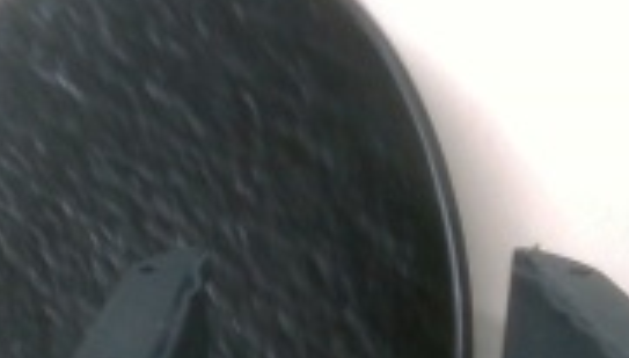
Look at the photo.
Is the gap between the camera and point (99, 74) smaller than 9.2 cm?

nope

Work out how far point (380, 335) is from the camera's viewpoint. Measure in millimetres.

Around 127 mm.

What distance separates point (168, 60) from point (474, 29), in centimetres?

I'd say 6.7 cm.

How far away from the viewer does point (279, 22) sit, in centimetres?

Its depth is about 15.4 cm.

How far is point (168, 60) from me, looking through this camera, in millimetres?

It's 171 mm away.

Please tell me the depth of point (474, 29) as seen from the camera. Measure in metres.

Roughly 0.153 m from the viewpoint.

